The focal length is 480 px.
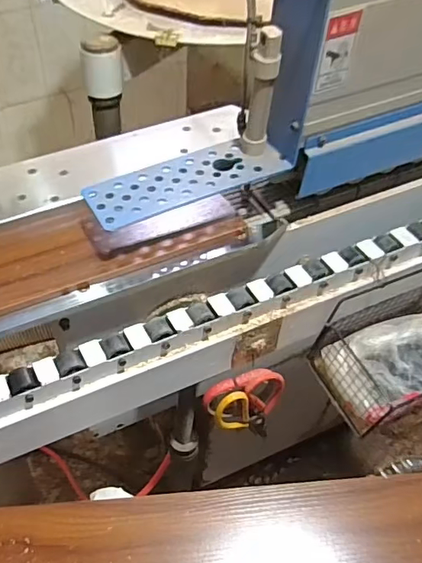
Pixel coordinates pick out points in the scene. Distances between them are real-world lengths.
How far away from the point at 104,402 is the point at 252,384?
0.615 ft

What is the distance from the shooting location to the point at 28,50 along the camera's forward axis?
2116 millimetres

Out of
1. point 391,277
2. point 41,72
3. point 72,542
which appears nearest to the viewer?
point 72,542

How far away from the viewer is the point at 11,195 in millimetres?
607

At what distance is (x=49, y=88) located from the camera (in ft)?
7.213

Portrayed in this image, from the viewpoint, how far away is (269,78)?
0.565 metres

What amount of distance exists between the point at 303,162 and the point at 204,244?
13.9 cm

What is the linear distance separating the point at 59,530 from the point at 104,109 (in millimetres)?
920

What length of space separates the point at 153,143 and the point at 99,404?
365 millimetres

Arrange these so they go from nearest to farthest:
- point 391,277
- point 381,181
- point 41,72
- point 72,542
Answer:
point 72,542 → point 391,277 → point 381,181 → point 41,72

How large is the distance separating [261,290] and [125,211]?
17.0cm

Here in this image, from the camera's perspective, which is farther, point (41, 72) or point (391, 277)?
point (41, 72)

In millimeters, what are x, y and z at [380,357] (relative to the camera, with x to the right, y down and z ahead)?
(221, 108, 657)

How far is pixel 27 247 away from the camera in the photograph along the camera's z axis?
0.561m

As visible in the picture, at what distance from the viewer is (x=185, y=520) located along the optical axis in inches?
16.61

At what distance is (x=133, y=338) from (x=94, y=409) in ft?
0.362

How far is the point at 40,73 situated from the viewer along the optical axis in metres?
2.151

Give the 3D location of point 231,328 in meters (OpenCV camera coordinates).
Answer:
(0.021, 0.058, 0.545)

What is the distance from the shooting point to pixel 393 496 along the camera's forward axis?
1.469ft

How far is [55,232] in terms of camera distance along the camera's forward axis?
580mm

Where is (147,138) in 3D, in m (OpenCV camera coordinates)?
(-0.092, -0.181, 0.719)
